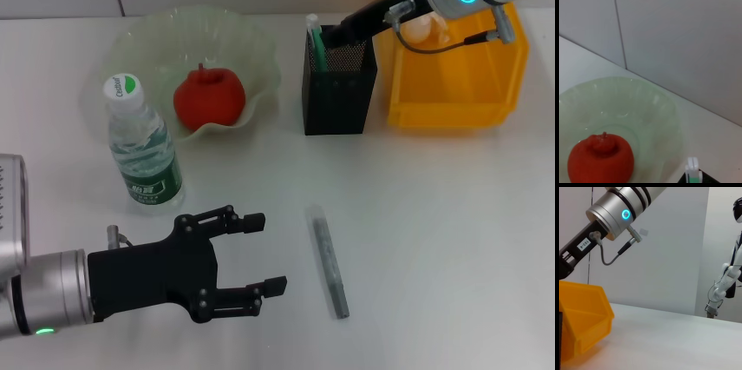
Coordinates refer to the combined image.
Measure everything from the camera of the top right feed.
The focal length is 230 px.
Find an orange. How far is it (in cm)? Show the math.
Position in the image: (601, 160)
Opposite edges: (568, 157), (633, 157)
Size in pixels = 633 - 568 = 65 px
Real size ≈ 8.3 cm
Depth = focal length · real size / size in pixels = 230 · 8.3 / 65 = 29.4 cm
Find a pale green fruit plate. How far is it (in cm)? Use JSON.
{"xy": [649, 111], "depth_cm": 38.6}
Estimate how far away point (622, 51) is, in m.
0.46
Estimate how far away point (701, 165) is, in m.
0.34
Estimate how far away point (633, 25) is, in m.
0.39
